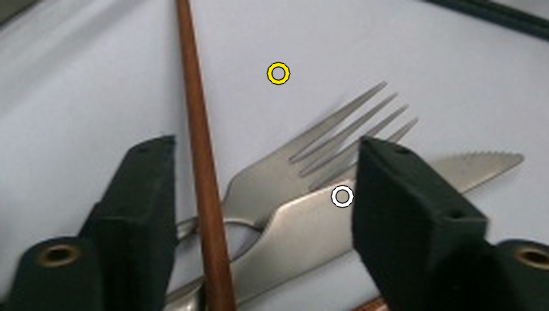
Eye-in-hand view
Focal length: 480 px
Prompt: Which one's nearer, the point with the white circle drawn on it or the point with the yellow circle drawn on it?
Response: The point with the white circle drawn on it.

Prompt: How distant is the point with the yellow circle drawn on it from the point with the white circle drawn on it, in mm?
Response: Roughly 59 mm.

